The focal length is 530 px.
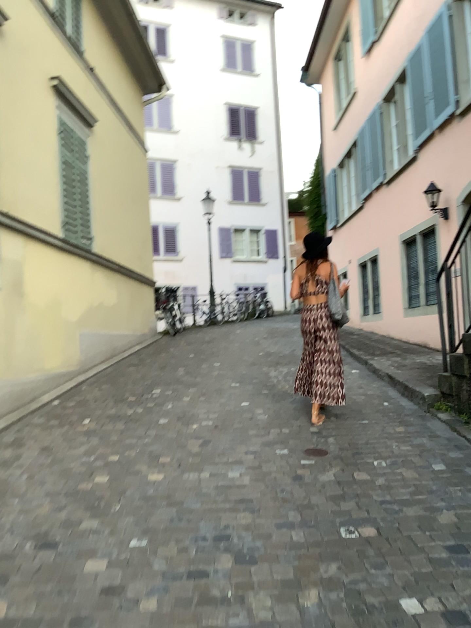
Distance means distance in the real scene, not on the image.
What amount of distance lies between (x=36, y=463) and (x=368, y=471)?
2288mm

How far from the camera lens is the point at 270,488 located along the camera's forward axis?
3.23 m

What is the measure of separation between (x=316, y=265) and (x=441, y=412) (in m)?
1.69

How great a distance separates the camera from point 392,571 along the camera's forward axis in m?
2.35

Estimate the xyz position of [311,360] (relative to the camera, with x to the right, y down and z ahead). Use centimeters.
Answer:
(69, 48, 474)

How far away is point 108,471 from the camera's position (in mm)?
3531

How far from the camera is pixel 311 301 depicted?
473cm

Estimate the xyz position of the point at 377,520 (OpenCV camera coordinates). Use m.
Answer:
(0.76, 1.14, 2.81)

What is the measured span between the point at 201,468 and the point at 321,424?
1298mm

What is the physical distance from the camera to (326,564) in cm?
241

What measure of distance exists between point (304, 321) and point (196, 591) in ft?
9.43

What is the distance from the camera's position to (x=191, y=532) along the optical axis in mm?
2713

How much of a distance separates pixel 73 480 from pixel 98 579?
1.15m

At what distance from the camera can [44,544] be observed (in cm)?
261

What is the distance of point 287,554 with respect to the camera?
2.50 meters

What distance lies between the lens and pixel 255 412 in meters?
4.87

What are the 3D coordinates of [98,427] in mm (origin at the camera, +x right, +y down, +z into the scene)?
(-1164, 1021, 4484)
